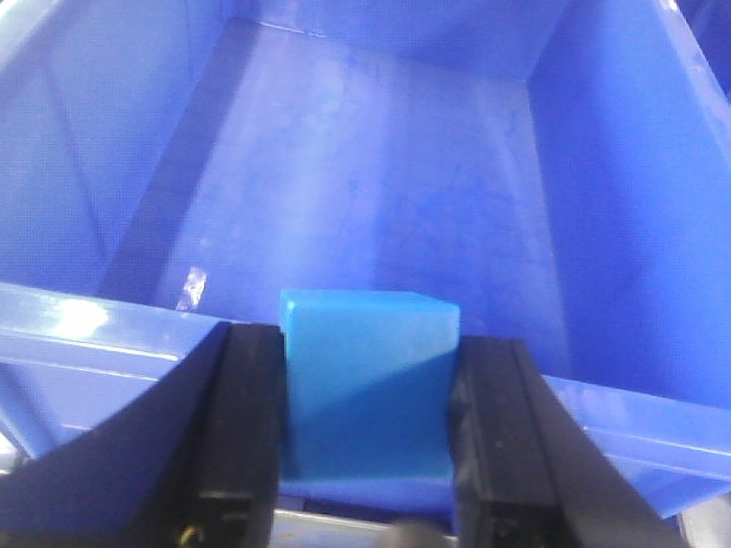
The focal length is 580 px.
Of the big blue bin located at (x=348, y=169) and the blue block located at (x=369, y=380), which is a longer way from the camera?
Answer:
the big blue bin
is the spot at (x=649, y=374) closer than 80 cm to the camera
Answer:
yes
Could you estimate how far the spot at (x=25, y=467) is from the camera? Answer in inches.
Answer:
about 2.7 in
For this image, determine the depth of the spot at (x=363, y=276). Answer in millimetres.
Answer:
about 410 mm
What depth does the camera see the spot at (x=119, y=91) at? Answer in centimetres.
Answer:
about 33.7 cm
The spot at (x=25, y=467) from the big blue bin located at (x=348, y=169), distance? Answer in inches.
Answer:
about 16.4 in
